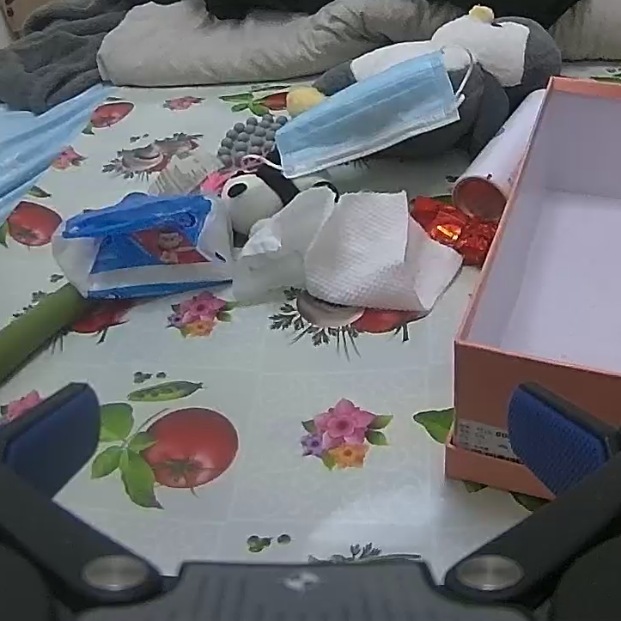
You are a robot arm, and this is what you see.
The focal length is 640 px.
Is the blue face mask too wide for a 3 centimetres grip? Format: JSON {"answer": true}
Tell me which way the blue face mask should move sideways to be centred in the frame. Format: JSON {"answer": "left"}
